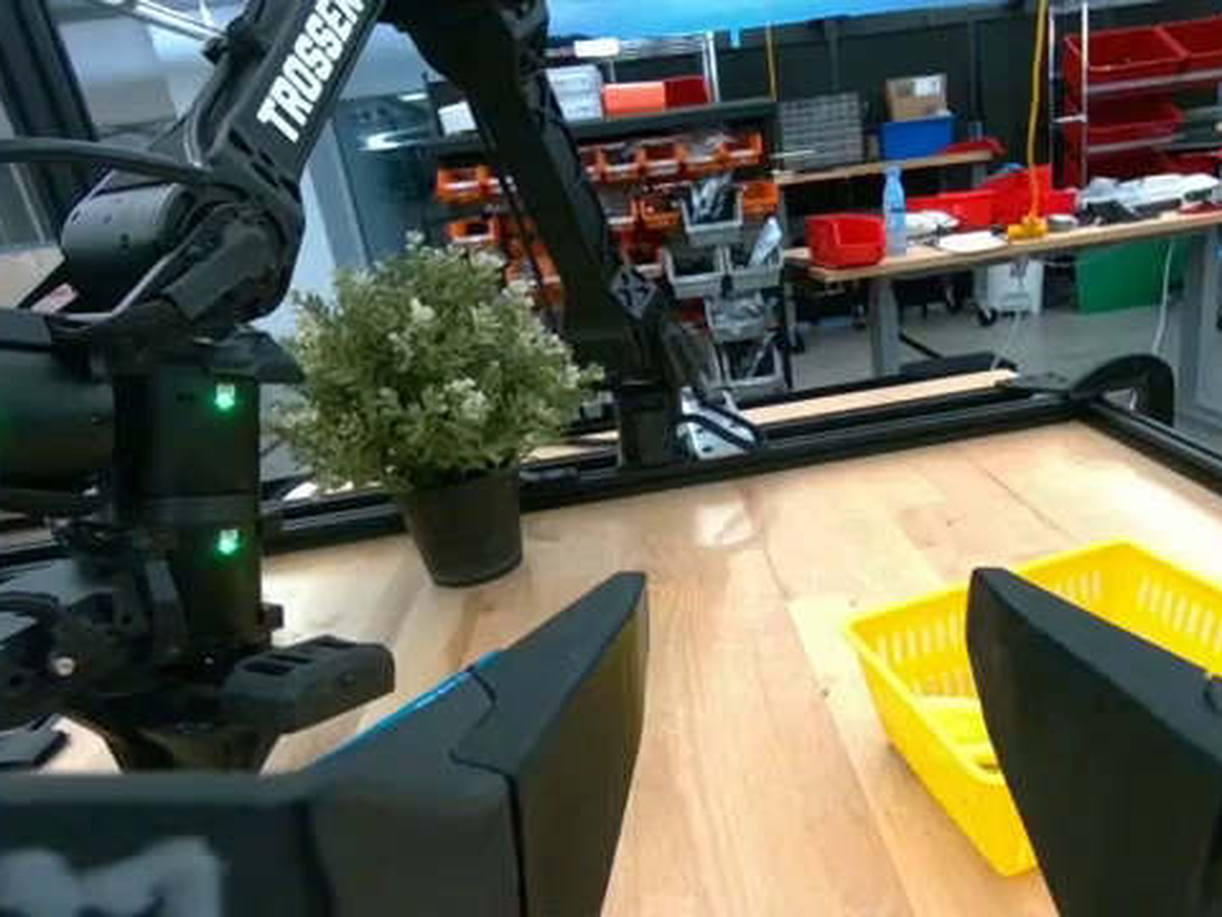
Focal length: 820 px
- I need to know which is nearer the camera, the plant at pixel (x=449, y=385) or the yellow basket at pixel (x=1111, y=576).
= yellow basket
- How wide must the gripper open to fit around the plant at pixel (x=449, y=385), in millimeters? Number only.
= 157
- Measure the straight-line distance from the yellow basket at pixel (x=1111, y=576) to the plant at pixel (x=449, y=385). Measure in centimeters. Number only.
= 36.1
